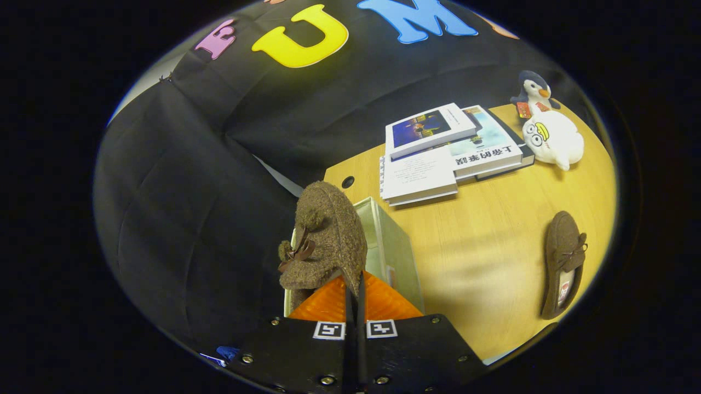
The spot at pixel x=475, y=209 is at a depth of 0.320 m.
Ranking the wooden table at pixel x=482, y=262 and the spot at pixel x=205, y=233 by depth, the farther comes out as the spot at pixel x=205, y=233.
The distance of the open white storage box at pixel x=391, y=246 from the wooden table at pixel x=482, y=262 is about 0.189 m.
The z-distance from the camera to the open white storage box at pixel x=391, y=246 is 0.254 m.
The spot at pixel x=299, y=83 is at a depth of 0.521 m.
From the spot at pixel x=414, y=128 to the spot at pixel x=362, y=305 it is 0.490 m.
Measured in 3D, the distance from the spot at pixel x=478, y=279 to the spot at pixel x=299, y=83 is 0.870 m.
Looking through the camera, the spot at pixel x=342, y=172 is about 0.745 m away.
